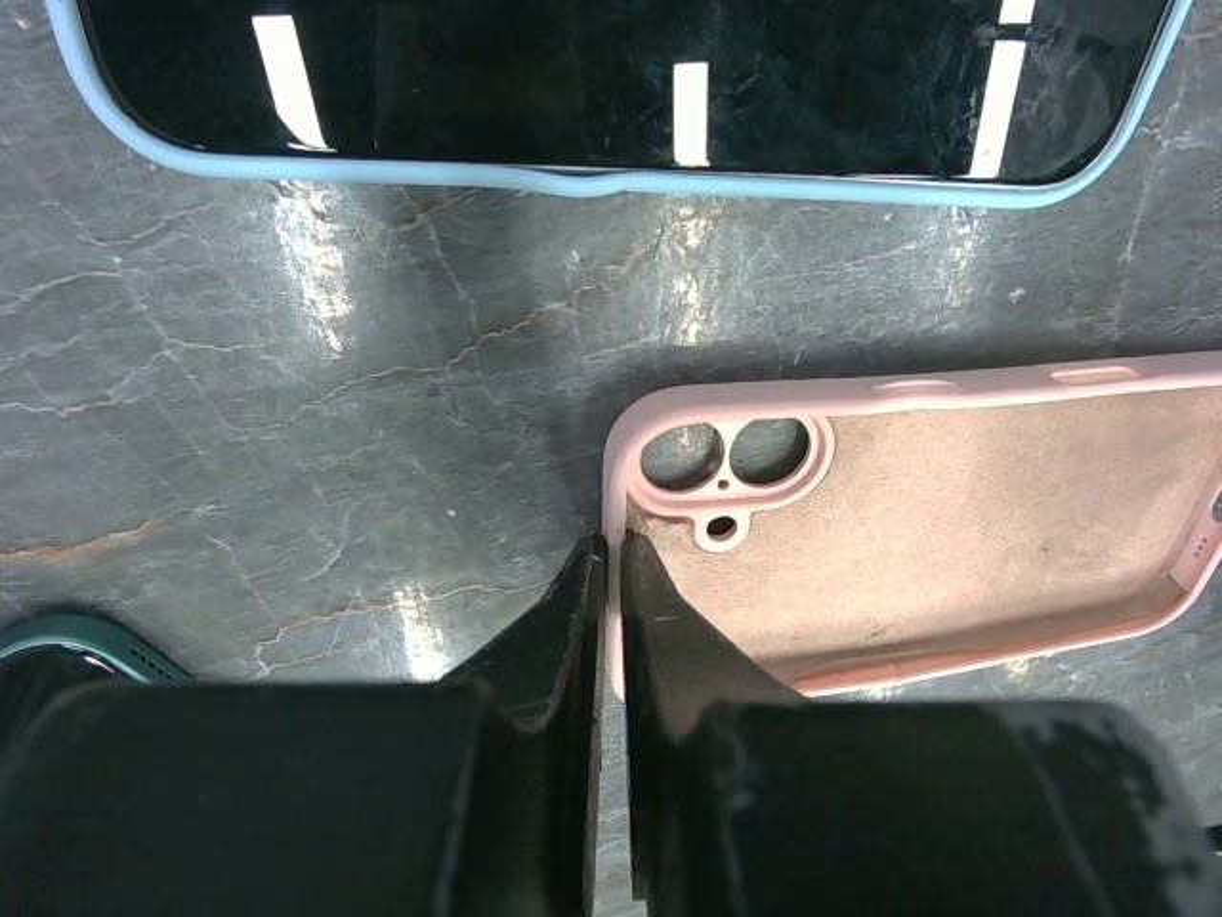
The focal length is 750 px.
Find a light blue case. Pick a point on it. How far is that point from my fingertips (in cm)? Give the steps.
Where the fingertips would meet: pixel (613, 555), depth ≈ 14.9 cm
Light blue case: pixel (631, 79), depth ≈ 10.1 cm
Forward = object depth - fingertip depth = 10.1 - 14.9 = -4.8 cm
Right of the fingertips ≈ 0.3 cm
Down from the fingertips ≈ -7.0 cm
Distance = sqrt(forward^2 + right^2 + down^2) = sqrt((-4.8)^2 + 0.3^2 + (-7.0)^2) = 8.5 cm
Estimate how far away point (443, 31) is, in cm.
9.4
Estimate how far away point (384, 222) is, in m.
0.12
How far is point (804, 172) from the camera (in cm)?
11.2
